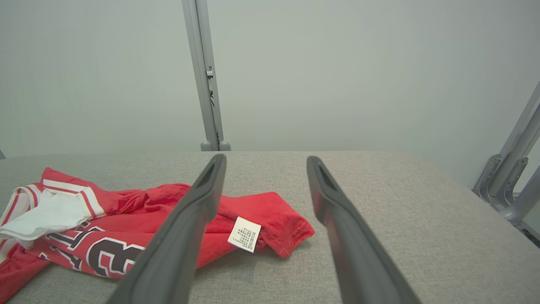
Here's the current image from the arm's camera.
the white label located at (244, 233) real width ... 1.0 inches.
